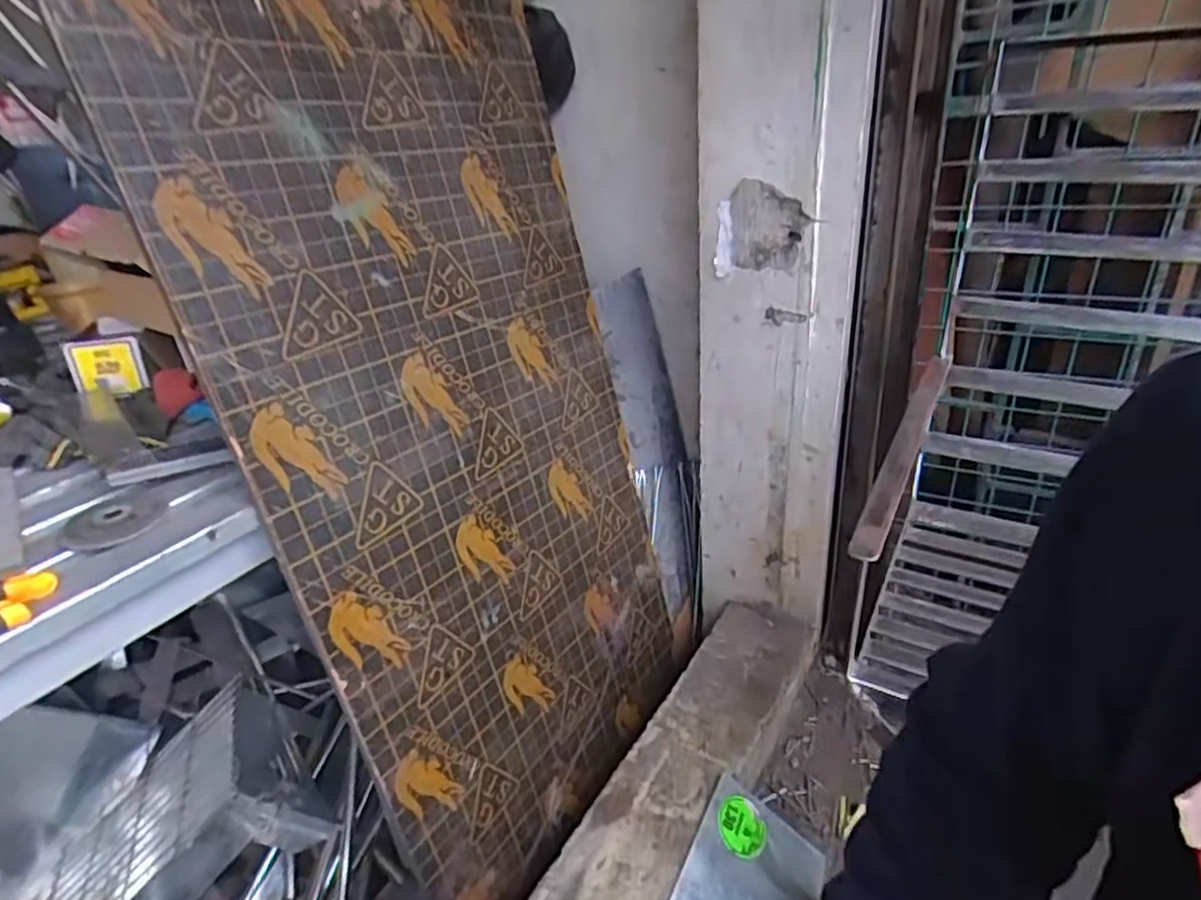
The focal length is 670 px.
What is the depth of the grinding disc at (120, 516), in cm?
59.3
